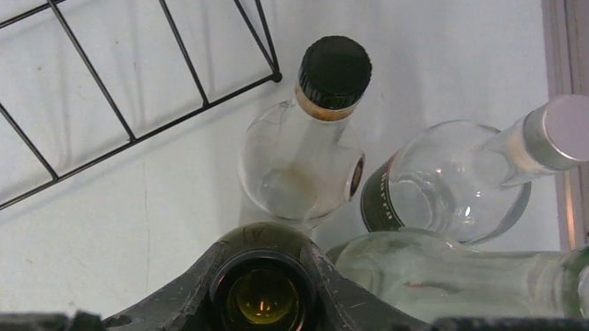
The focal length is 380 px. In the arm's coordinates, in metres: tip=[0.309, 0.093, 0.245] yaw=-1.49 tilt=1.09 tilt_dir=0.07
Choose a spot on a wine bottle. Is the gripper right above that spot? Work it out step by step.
Wine bottle: pixel (262, 304)
Where the gripper would land: (262, 251)
Gap right in the image ≈ -0.001 m
Gap up in the image ≈ -0.019 m
Image right, in the arm's axes = (cos(yaw), sin(yaw)) = (cos(-1.49), sin(-1.49)) = (0.081, -0.997)
Image up, in the arm's axes = (-sin(yaw), cos(yaw)) = (0.997, 0.081)
Move = gap right × image right + gap up × image up = -0.001 × (0.081, -0.997) + (-0.019) × (0.997, 0.081) = (-0.019, -0.001) m
Target = tip + move = (0.309, 0.093) + (-0.019, -0.001) = (0.290, 0.092) m
Distance to move = √((-0.019)² + (-0.001)²) = 0.019 m
Lined up (within 0.02 m)? 0.019 < 0.02, so yes
